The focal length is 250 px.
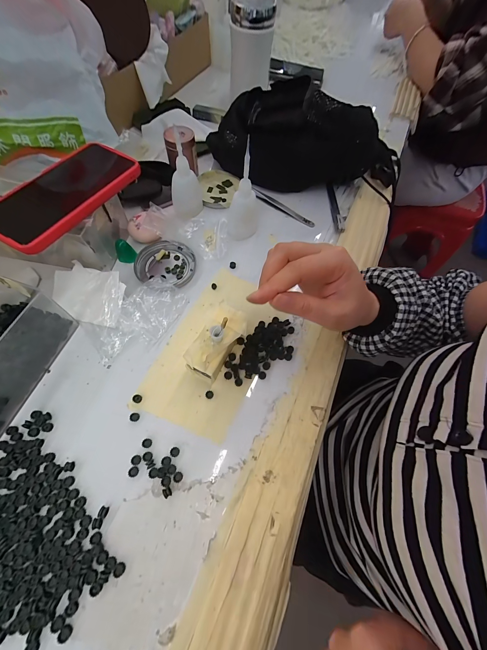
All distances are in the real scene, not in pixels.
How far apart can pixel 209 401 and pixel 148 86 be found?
562 mm

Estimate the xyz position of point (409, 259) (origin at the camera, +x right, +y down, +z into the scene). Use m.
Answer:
(0.954, -0.376, 1.411)

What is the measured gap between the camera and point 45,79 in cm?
32.0

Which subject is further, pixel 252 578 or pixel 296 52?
pixel 296 52

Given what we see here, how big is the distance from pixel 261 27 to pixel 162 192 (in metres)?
0.32

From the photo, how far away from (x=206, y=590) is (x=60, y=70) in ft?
1.97

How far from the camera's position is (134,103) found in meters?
0.44

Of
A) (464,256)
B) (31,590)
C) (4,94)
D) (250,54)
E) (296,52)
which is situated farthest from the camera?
(464,256)

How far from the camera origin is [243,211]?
0.33m

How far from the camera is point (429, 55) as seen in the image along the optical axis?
2.089 feet

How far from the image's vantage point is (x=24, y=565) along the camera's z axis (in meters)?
0.20

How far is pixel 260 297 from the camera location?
192 mm

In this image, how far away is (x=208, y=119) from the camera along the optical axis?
0.49m

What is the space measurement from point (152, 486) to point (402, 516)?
0.21m

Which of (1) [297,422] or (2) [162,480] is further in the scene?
(1) [297,422]

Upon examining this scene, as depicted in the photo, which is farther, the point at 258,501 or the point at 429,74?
the point at 429,74

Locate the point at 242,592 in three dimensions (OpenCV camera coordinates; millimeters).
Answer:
(-1, 215, 198)

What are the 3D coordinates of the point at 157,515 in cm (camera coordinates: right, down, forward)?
(-7.8, 17.2, 22.2)

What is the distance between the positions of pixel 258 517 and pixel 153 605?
103 millimetres

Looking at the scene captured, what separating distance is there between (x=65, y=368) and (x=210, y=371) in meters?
0.17

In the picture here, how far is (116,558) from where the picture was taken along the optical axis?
208mm

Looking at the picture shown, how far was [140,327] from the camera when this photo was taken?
286mm

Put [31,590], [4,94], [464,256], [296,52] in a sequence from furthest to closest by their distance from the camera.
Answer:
[464,256], [296,52], [4,94], [31,590]
